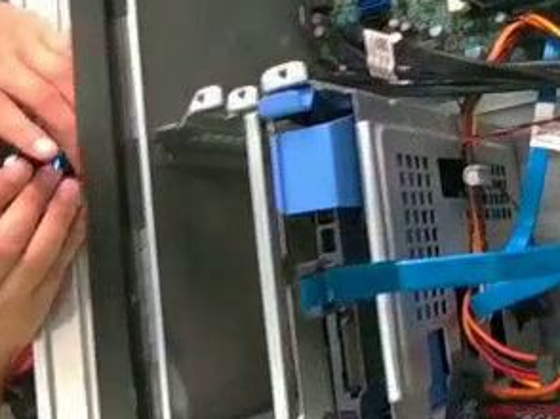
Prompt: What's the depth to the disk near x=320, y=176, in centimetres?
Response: 23.8 centimetres

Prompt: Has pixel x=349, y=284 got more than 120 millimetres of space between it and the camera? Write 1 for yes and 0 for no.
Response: 1

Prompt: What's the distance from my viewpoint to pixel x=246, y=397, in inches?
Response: 12.7 inches

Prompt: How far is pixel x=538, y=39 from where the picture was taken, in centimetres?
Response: 31.3 centimetres

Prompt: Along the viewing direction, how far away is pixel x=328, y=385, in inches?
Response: 9.5 inches

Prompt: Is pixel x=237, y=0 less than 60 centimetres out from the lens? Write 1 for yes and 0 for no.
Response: 1

